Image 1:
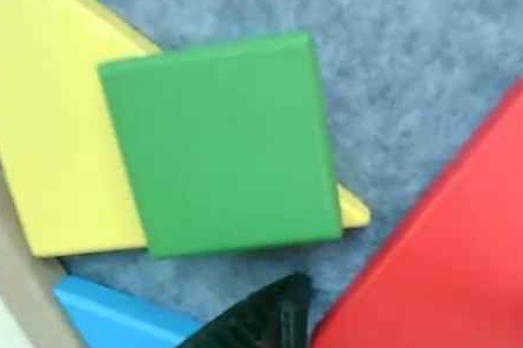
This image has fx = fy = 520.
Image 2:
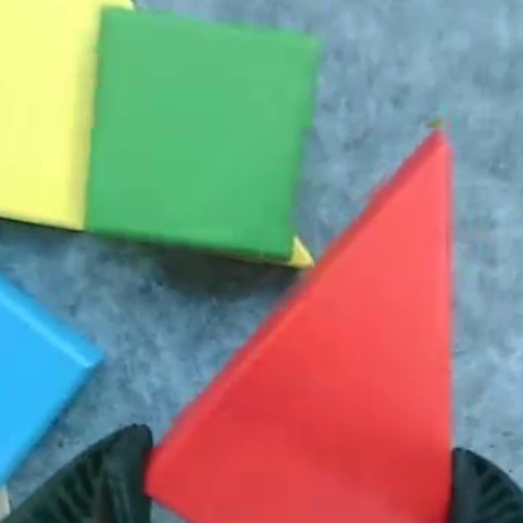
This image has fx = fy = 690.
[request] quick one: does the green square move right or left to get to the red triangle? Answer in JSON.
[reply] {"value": "right"}
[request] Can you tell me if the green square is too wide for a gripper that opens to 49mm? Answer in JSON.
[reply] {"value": false}
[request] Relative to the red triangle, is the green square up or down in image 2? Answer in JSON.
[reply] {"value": "up"}
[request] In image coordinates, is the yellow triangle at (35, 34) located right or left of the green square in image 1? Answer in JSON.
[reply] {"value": "left"}
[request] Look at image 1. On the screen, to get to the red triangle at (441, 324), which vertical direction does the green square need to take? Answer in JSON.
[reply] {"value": "down"}
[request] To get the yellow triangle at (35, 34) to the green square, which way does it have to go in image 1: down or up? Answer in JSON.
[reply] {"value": "down"}
